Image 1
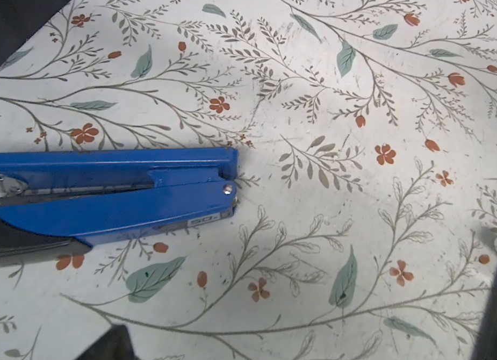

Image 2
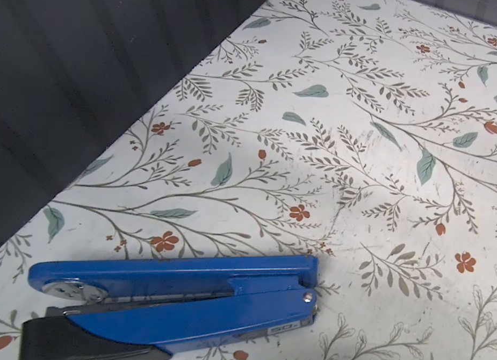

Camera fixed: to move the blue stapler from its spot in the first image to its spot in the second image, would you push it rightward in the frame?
yes

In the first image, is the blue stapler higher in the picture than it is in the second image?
yes

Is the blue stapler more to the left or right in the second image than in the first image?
right

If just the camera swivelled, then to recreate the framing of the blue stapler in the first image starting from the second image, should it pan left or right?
right

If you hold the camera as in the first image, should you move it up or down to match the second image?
up

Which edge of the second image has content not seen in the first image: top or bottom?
top

